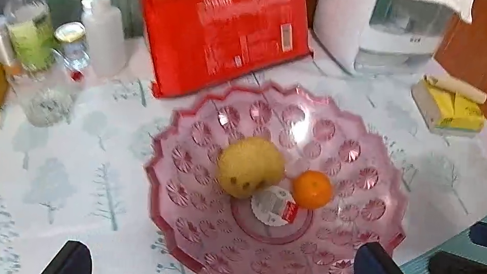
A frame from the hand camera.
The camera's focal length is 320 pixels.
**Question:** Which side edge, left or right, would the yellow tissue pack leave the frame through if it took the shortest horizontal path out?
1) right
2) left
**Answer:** 1

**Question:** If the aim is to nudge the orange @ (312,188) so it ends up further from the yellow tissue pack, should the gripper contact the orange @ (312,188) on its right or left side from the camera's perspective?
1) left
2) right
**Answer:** 2

